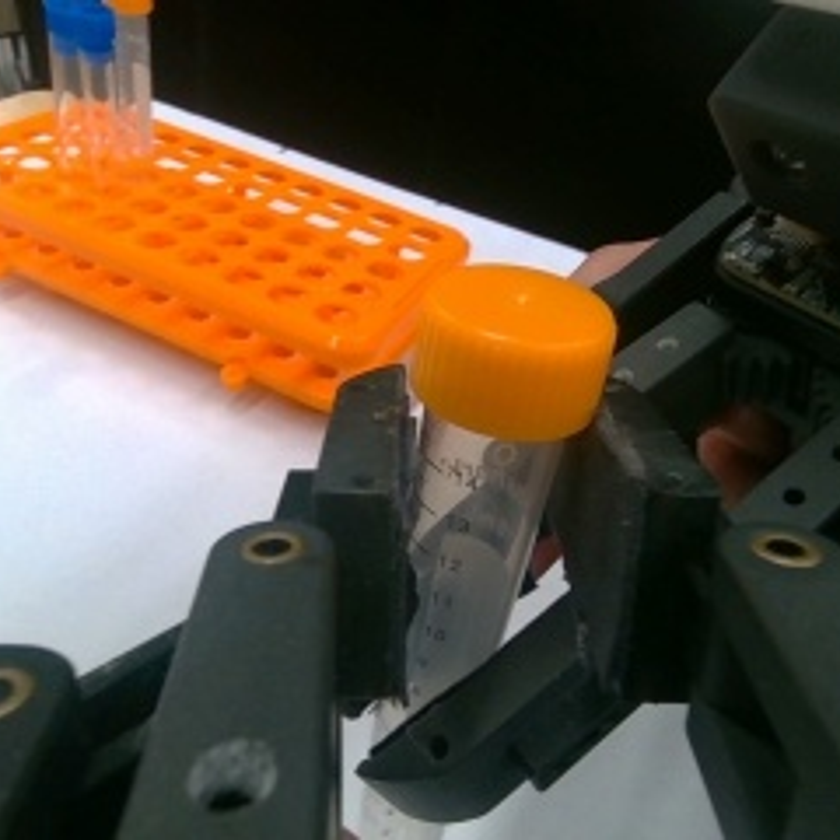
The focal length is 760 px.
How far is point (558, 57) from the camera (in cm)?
96.2
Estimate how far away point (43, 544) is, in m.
0.26
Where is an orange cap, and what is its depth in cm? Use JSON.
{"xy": [512, 355], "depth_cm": 8.2}
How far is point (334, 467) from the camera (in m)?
0.08
